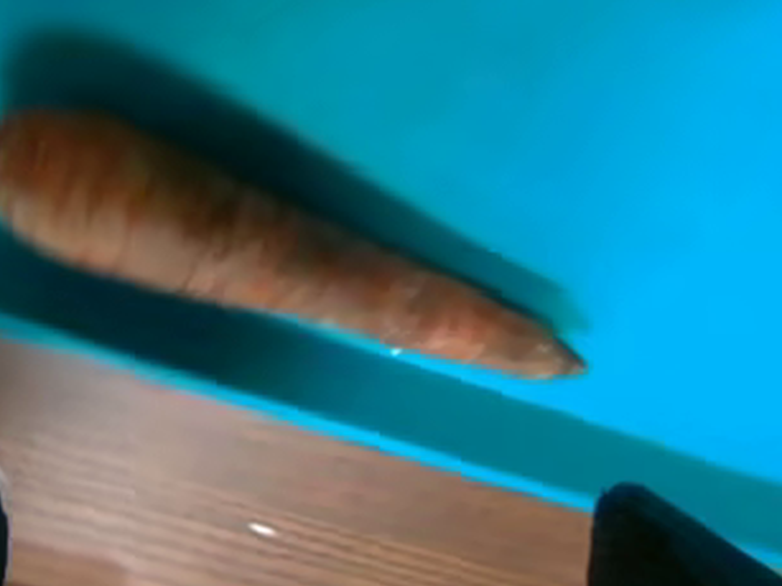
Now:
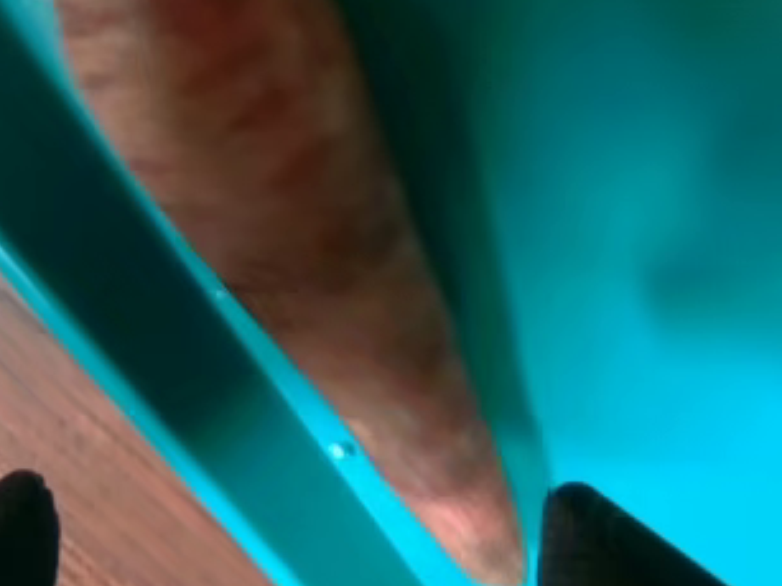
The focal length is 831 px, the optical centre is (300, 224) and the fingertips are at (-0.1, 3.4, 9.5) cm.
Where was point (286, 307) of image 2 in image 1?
[207, 278]
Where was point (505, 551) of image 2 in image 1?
[517, 343]
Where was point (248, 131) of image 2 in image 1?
[99, 209]
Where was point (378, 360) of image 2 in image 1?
[287, 273]
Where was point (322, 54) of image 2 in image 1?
[116, 149]
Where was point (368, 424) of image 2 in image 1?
[329, 315]
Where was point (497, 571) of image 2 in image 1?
[531, 361]
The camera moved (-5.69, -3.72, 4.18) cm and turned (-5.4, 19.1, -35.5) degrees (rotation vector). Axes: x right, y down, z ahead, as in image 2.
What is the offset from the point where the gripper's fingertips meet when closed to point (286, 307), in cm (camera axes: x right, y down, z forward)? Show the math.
In image 1: (207, 278)
Lens distortion: small
Without the rotation = (207, 278) rotated by (5.4, -19.1, 35.5) degrees = (-69, 45)
Parallax in x = -69 - 286 = -355 px
Pixels from centre = -69 - 300 = -369 px
Depth = (focal length * move right - pixels from centre * move ahead) / parallax = (831 * (-5.69) - (-369) * 4.18) / (-355) = (-4728.39 - (-1542.42)) / (-355) = -3185.97 / (-355) = 9.0 cm
Right of the camera = (x - centre x) * depth / focal length = (286 - 300) * 9.0 / 831 = -0.2 cm
Down from the camera = (y - centre y) * depth / focal length = (307 - 224) * 9.0 / 831 = 0.9 cm
From the fingertips = (right, down, depth) - fingertips = (-0.2, 0.9, 9.0) - (-0.1, 3.4, 9.5) = (-0.1, -2.5, -0.5) cm
Would the fingertips close on that exact spot? no
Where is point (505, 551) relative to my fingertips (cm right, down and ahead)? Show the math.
In image 1: (517, 343)
Lens distortion: small
Without the rotation = (517, 343) rotated by (5.4, -19.1, 35.5) degrees = (169, 285)
Parallax in x = 169 - 505 = -336 px
Pixels from centre = 169 - 300 = -131 px
Depth = (focal length * move right - pixels from centre * move ahead) / parallax = (831 * (-5.69) - (-131) * 4.18) / (-336) = (-4728.39 - (-547.58)) / (-336) = -4180.81 / (-336) = 12.4 cm
Right of the camera = (x - centre x) * depth / focal length = (505 - 300) * 12.4 / 831 = 3.1 cm
Down from the camera = (y - centre y) * depth / focal length = (551 - 224) * 12.4 / 831 = 4.9 cm
From the fingertips = (right, down, depth) - fingertips = (3.1, 4.9, 12.4) - (-0.1, 3.4, 9.5) = (3.2, 1.5, 2.9) cm
Would the fingertips close on that exact spot? no
